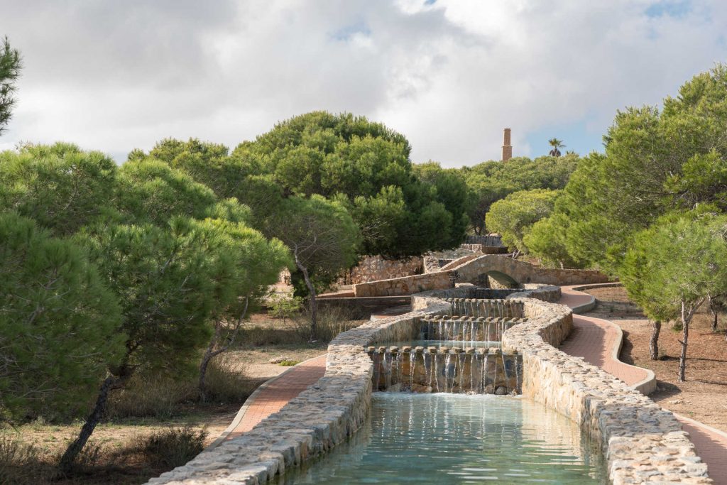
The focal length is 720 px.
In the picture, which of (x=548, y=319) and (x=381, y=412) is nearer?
(x=381, y=412)

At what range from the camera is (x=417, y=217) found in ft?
117

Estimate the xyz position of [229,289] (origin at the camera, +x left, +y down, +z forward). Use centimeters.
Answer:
(218, 76, 1166)

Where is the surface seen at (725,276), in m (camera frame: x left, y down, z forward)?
(-8.37, 0.79, 16.59)

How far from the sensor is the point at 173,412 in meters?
13.9

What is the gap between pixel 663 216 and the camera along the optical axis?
22.6m

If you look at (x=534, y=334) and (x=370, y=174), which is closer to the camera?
(x=534, y=334)

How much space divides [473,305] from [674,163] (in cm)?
893

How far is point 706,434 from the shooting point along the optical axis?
11.1 m

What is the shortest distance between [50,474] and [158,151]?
59.9 feet

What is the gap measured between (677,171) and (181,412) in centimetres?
1954

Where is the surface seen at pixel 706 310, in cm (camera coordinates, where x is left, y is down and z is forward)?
(-1321, 262, 2758)

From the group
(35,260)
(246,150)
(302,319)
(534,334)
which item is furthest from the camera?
(246,150)

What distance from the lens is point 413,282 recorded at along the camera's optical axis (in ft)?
113

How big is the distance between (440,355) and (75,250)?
31.6ft

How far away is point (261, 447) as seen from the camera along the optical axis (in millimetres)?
8453

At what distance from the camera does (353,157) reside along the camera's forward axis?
3603 centimetres

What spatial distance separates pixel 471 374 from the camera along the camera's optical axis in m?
15.9

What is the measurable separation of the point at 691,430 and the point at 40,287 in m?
9.78

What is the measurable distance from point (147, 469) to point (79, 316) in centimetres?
300

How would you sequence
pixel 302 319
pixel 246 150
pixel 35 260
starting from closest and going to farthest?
1. pixel 35 260
2. pixel 302 319
3. pixel 246 150

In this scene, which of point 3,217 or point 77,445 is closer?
point 3,217

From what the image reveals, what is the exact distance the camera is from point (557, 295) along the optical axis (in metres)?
33.4
